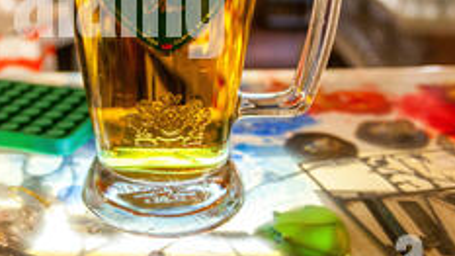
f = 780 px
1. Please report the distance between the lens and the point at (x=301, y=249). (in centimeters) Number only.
28.4
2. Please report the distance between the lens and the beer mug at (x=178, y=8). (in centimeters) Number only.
30.7
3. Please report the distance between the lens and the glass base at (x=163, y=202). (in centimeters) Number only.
31.5
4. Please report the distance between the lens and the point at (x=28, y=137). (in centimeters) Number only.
36.0
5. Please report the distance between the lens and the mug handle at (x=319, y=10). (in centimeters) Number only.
34.4
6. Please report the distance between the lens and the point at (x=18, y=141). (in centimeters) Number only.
36.3
